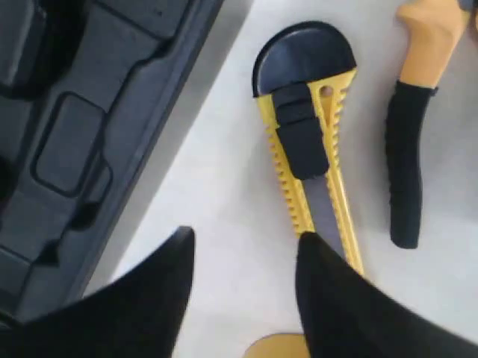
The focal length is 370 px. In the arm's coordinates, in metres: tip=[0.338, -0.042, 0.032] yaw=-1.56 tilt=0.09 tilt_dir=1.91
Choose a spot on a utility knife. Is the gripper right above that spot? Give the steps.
Utility knife: at (311, 149)
Spot straight below the gripper: (249, 204)
Gap right in the image ≈ 0.021 m
Gap up in the image ≈ 0.032 m
Image right, in the arm's axes = (cos(yaw), sin(yaw)) = (cos(-1.56), sin(-1.56)) = (0.011, -1.000)
Image up, in the arm's axes = (-sin(yaw), cos(yaw)) = (1.000, 0.011)
Move = gap right × image right + gap up × image up = 0.021 × (0.011, -1.000) + 0.032 × (1.000, 0.011) = (0.032, -0.021) m
Goal = tip + move = (0.338, -0.042) + (0.032, -0.021) = (0.370, -0.063) m
Distance to move = √(0.032² + (-0.021)²) = 0.038 m
Lined up (within 0.02 m)? 0.038 ≥ 0.02, so no
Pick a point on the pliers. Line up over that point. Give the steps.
Pliers: at (407, 149)
Spot straight below the gripper: (249, 204)
Gap right in the image ≈ 0.056 m
Gap up in the image ≈ 0.033 m
Image right, in the arm's axes = (cos(yaw), sin(yaw)) = (cos(-1.56), sin(-1.56)) = (0.011, -1.000)
Image up, in the arm's axes = (-sin(yaw), cos(yaw)) = (1.000, 0.011)
Move = gap right × image right + gap up × image up = 0.056 × (0.011, -1.000) + 0.033 × (1.000, 0.011) = (0.034, -0.056) m
Goal = tip + move = (0.338, -0.042) + (0.034, -0.056) = (0.372, -0.098) m
Distance to move = √(0.034² + (-0.056)²) = 0.066 m
Lined up already (within 0.02 m)? 0.066 ≥ 0.02, so no
